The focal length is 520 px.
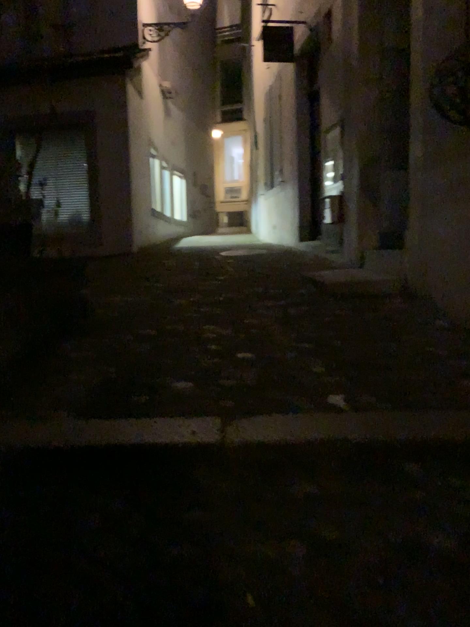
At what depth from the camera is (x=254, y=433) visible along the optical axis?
2.11 m

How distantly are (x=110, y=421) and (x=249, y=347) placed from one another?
1.13 m

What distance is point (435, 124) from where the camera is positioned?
12.1 feet

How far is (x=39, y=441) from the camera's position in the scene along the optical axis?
2.05 meters

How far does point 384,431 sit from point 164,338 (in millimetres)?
1584

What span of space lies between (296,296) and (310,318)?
64 centimetres

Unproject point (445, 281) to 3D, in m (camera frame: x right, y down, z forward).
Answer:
(1.48, -0.17, 3.63)

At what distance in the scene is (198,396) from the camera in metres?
2.45

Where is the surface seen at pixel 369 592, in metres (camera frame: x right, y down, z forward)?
(0.37, 0.78, 1.43)

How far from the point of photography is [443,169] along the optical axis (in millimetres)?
3621

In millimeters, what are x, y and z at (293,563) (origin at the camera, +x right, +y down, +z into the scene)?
(175, 751, 1523)

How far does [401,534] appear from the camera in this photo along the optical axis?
164 cm

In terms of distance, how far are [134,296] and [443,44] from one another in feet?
9.62

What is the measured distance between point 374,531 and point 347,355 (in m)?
1.43

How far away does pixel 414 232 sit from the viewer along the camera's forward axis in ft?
13.6

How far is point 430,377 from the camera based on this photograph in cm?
269

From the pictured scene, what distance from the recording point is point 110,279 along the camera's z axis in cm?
485
